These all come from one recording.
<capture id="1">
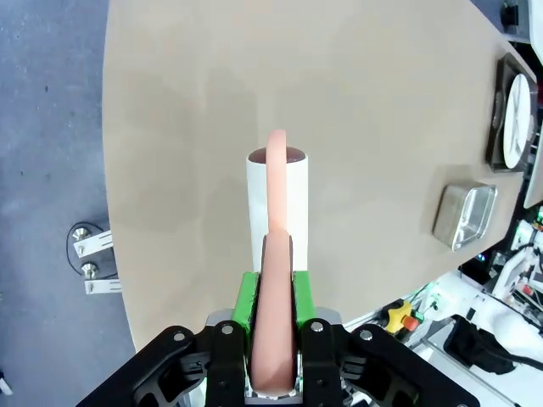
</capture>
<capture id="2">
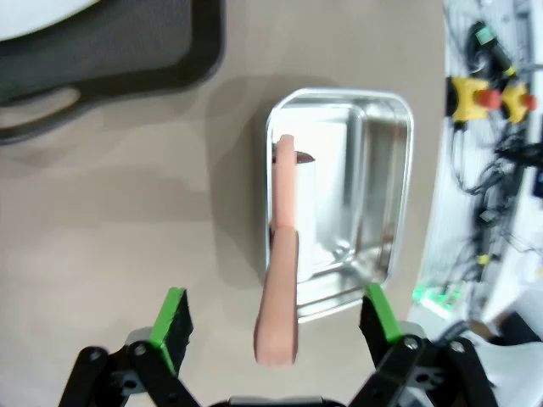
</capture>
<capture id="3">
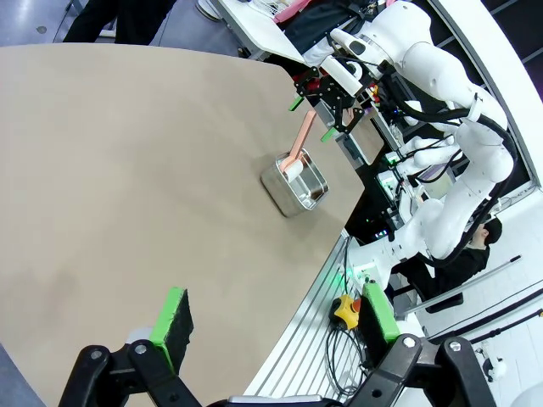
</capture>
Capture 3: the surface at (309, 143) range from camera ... 936 millimetres
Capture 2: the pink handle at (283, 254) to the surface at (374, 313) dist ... 64 millimetres
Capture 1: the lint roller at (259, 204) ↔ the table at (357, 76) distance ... 215 millimetres
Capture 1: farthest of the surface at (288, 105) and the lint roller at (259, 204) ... the surface at (288, 105)
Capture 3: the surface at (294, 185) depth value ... 727 millimetres
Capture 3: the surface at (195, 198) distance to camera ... 463 millimetres
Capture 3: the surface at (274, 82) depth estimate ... 991 millimetres
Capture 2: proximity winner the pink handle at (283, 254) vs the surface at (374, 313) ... the surface at (374, 313)
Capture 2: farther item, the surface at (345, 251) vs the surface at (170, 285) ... the surface at (345, 251)
